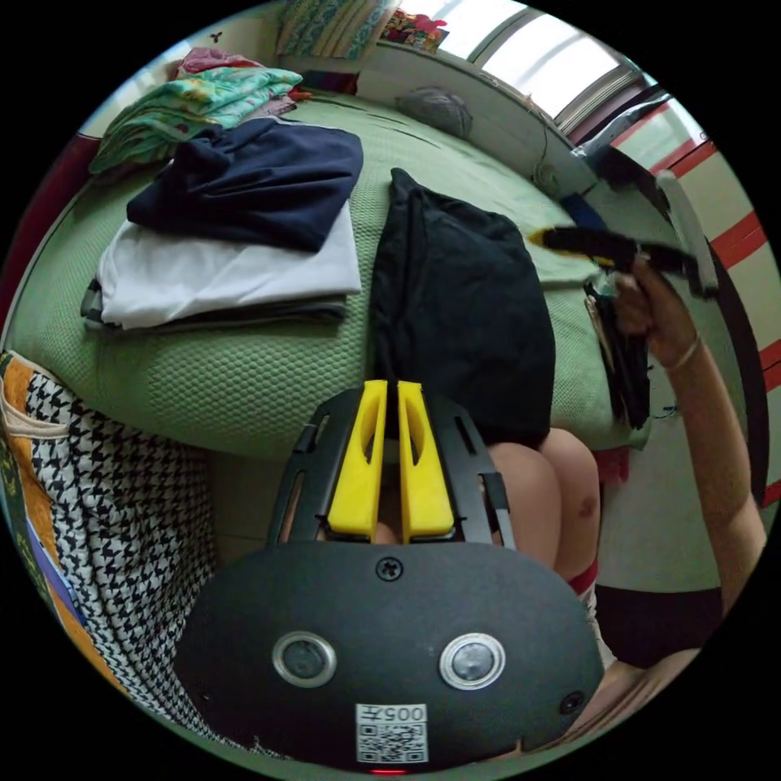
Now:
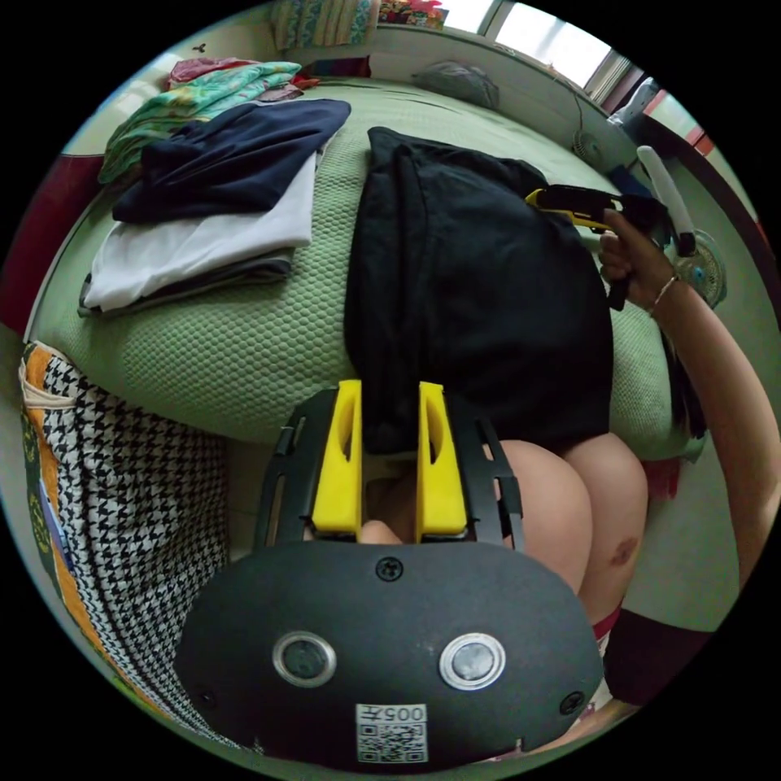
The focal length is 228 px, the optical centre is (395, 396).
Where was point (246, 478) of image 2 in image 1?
[234, 501]
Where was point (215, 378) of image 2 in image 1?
[273, 406]
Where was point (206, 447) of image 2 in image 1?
[196, 472]
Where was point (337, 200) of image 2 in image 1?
[367, 250]
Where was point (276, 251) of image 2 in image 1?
[331, 297]
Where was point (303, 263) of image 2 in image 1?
[352, 307]
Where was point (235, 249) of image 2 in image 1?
[293, 288]
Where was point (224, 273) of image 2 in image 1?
[282, 310]
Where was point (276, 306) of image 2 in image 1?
[332, 345]
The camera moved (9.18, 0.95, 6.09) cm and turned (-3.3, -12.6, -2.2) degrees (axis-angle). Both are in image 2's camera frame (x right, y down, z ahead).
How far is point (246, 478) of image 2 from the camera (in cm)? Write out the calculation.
Match in image 1: (234, 501)
Lens distortion: too large to triangulate
Depth ≈ 57.0 cm
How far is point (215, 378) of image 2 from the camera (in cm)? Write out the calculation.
Match in image 1: (273, 406)
Lens distortion: too large to triangulate
Depth ≈ 17.0 cm
